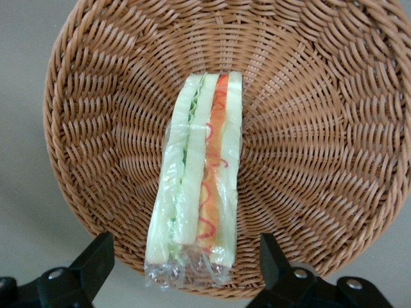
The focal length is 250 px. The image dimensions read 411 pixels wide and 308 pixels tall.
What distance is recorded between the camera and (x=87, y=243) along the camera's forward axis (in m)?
0.319

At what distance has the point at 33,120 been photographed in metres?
0.273

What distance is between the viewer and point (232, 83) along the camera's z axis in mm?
197

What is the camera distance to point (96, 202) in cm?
23.8

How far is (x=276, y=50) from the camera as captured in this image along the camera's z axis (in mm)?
210

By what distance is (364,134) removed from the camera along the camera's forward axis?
205 millimetres

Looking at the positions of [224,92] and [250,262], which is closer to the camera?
[224,92]

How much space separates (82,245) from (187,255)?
0.249 metres

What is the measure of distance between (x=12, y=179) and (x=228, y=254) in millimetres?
301

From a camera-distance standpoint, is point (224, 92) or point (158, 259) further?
point (224, 92)

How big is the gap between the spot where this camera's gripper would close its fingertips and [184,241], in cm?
3.2

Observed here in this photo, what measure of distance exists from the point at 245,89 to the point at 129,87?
107mm

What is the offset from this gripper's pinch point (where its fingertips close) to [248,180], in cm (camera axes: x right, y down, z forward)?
(5.3, -3.0, 8.4)

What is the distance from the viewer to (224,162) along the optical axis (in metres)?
0.160

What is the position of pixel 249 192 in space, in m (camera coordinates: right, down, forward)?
(0.043, 0.035, 0.249)

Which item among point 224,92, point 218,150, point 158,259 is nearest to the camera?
point 158,259

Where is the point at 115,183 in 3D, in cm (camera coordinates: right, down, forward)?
(-9.4, 2.7, 25.5)

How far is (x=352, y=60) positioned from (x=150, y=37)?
0.541ft

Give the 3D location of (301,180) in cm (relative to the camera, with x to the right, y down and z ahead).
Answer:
(9.0, 2.2, 23.7)

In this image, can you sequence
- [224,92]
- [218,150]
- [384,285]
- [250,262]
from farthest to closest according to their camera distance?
[384,285] → [250,262] → [224,92] → [218,150]

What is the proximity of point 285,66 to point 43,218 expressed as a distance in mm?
334

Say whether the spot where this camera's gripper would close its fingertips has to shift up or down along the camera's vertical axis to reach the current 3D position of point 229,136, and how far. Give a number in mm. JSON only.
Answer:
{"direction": "up", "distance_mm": 66}

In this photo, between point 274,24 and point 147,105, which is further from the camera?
point 147,105

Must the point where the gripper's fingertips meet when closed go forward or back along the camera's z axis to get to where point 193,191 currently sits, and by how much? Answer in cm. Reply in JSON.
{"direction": "back", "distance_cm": 1.8}

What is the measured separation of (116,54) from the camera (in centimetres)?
21.3

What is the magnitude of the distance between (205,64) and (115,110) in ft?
0.323

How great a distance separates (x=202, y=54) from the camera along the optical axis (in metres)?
0.216
